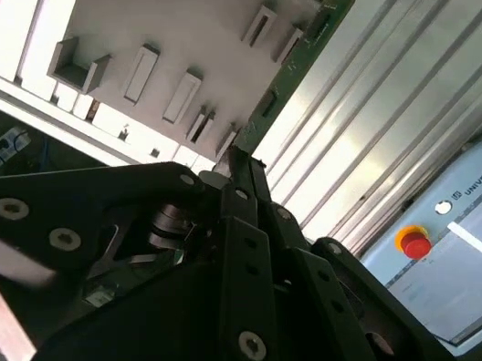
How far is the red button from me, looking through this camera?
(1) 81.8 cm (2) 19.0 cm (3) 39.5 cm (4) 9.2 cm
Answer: (3)
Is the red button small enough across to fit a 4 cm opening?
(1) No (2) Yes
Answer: (2)
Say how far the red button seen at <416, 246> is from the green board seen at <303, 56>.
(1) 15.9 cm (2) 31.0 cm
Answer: (2)
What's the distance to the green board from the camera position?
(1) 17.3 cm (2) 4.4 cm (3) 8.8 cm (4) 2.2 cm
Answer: (1)
